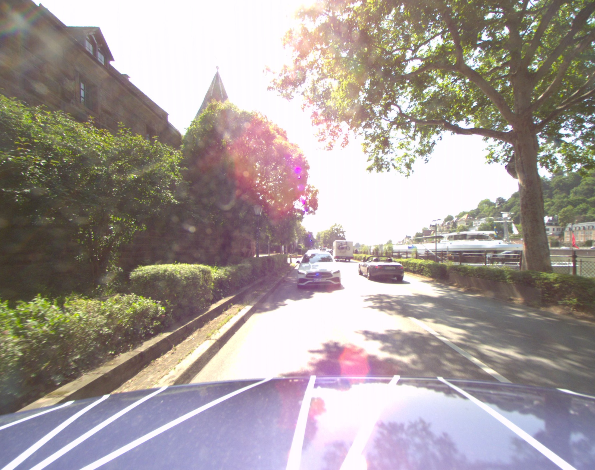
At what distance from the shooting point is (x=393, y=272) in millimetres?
10445

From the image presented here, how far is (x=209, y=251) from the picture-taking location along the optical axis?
2199cm

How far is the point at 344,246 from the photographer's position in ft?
96.4

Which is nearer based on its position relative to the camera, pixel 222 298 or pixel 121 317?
pixel 121 317

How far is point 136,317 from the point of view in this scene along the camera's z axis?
132 inches

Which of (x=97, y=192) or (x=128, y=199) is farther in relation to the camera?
(x=128, y=199)

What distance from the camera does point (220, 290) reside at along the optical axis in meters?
6.66

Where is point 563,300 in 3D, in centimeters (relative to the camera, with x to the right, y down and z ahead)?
(667, 162, 564)

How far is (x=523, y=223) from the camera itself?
8.48 metres

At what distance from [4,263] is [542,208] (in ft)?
55.7

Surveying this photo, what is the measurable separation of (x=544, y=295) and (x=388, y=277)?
5.03 m

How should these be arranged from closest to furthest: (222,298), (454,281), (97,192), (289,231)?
(222,298) < (97,192) < (454,281) < (289,231)

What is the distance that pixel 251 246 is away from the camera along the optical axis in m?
27.3

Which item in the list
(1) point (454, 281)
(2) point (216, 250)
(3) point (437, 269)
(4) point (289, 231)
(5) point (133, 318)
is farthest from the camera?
(2) point (216, 250)

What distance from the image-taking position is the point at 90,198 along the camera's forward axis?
670 cm

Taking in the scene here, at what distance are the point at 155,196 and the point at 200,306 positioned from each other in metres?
5.72

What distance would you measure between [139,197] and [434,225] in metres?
19.8

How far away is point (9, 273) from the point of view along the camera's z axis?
771cm

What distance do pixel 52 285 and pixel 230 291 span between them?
6061 mm

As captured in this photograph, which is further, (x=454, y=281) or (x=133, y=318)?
(x=454, y=281)

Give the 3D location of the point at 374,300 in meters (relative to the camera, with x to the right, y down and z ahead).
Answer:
(2.51, 2.10, 7.69)

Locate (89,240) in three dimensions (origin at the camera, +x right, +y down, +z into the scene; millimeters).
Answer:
(-6457, 205, 8217)

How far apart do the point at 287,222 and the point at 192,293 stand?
15.1 m
